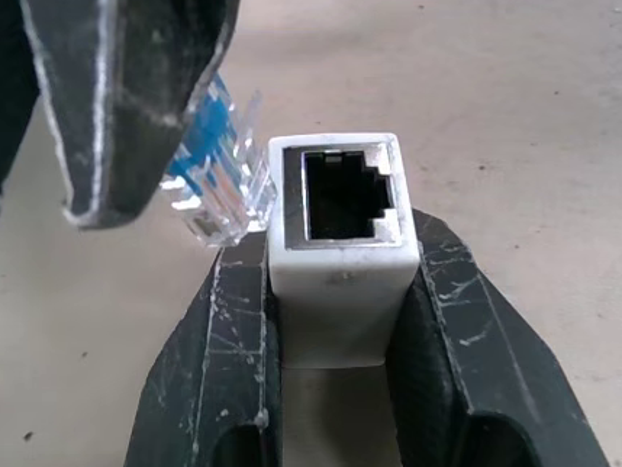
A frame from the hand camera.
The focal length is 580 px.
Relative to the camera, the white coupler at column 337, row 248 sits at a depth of 6.9 cm.
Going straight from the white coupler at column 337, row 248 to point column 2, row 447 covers 6.1 cm.
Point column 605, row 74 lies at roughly 12.7 cm from the camera.
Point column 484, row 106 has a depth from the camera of 12.2 cm.
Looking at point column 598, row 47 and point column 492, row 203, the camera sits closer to point column 492, row 203.
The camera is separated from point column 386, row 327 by 8.0 cm.
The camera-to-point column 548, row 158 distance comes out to 11.3 cm.
